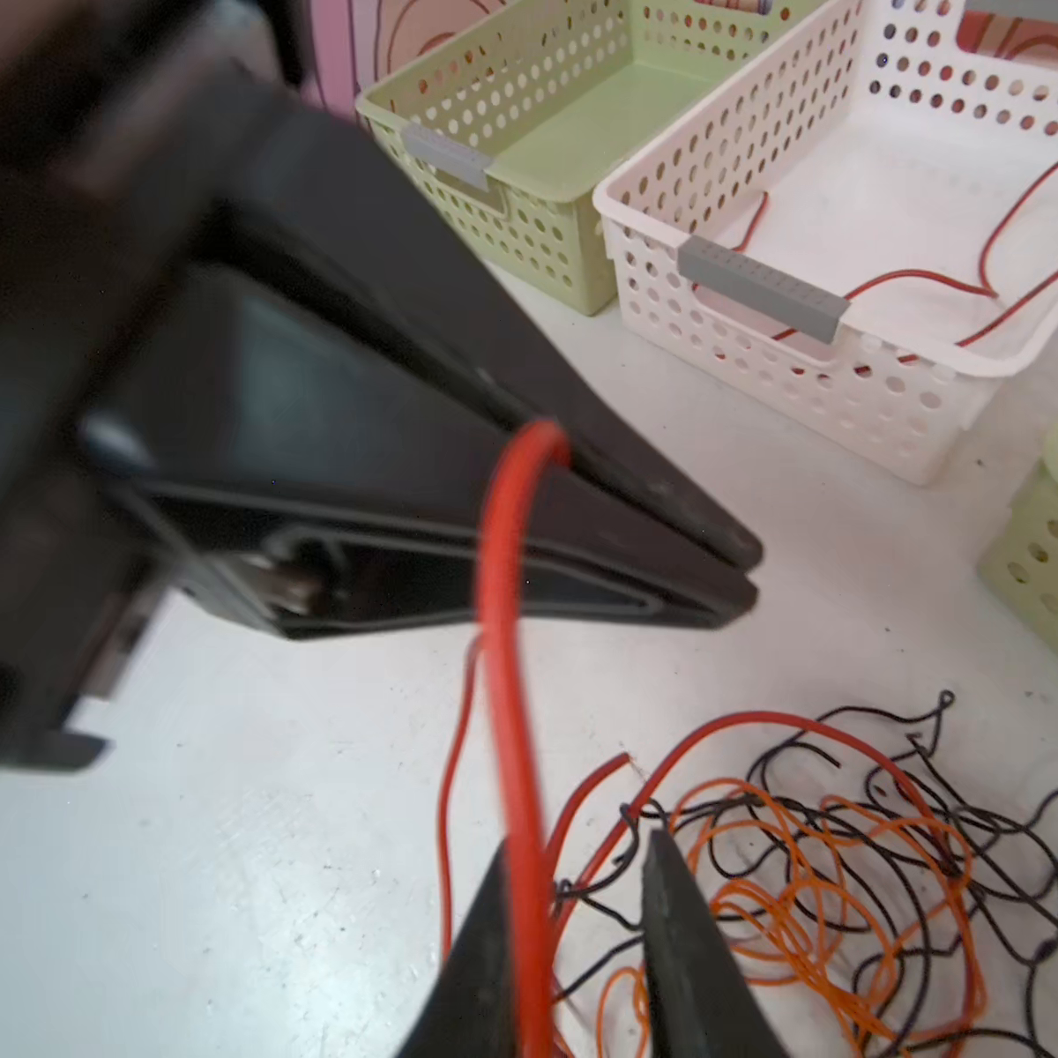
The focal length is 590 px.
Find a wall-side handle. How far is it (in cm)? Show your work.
Location: (771, 292)
Edge pixels: (678, 252), (839, 322)
Span in pixels = √((839 - 678)² + (322 - 252)²) = 176 px
True span ≈ 7.8 cm
Distance = focal length × true span / span in pixels = 590 × 7.8 / 176 = 26.1 cm
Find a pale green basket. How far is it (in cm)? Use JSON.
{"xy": [560, 82], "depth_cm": 50.0}
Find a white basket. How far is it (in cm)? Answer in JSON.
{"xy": [895, 137], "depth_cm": 42.3}
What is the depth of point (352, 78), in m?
0.565
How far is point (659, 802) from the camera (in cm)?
23.2
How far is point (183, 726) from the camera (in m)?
0.277
